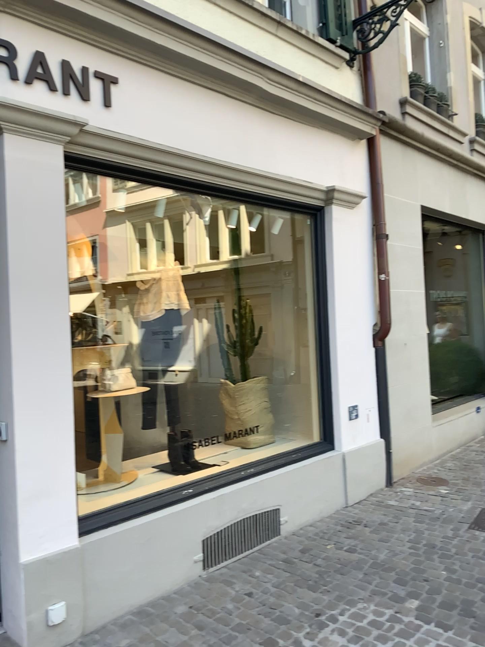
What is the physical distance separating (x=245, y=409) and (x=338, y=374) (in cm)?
88

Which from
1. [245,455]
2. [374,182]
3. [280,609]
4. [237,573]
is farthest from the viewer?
[374,182]

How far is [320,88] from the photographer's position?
412 cm

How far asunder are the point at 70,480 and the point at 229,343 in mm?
2254

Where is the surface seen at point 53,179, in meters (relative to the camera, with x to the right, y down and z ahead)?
(-0.97, -0.72, 2.73)

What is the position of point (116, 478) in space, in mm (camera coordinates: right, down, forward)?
(-872, 1068, 3684)

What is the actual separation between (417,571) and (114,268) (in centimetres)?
301

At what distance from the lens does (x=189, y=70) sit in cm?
337

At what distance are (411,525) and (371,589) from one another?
1007 millimetres

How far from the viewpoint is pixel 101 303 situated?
4586mm

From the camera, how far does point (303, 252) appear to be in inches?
196

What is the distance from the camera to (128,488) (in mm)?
3314

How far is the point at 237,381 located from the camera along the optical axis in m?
4.73

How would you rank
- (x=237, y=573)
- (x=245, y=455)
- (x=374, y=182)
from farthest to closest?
(x=374, y=182) > (x=245, y=455) > (x=237, y=573)

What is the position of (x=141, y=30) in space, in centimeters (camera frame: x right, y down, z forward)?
(-56, -160, 296)

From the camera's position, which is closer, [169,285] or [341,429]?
[169,285]

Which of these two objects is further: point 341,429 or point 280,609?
point 341,429

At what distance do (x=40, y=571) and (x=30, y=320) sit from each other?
1.21 metres

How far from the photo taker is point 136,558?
9.88 feet

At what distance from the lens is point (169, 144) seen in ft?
10.8

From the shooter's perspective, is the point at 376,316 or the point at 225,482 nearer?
the point at 225,482

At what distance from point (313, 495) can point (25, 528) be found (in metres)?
2.29

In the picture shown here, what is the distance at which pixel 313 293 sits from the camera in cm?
461
